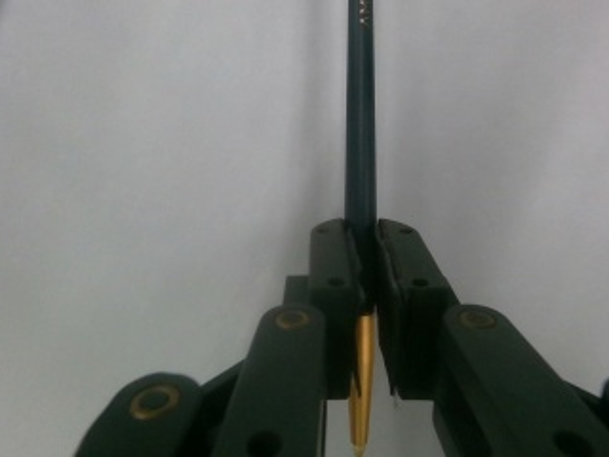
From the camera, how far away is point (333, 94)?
0.12 meters

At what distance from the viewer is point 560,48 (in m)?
0.12

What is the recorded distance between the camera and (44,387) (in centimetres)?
12.4

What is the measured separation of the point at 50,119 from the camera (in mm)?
118

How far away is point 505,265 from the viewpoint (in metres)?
0.13

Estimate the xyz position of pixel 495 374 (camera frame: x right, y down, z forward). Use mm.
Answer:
(26, 20, 55)

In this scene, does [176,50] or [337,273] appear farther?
[176,50]

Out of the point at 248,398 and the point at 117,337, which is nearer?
the point at 248,398

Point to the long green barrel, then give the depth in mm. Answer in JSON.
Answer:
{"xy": [360, 115], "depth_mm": 93}

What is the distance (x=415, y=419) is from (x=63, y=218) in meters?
0.12

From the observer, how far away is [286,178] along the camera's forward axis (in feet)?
0.40

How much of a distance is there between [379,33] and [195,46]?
0.176 feet

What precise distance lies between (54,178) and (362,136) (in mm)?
88

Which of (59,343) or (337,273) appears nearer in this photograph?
(337,273)

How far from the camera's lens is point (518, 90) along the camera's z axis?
12.4 centimetres

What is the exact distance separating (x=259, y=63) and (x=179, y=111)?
0.03 metres

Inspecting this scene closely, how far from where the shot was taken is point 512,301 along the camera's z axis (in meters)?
0.13

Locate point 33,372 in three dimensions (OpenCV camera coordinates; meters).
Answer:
(-0.079, 0.042, 0.124)
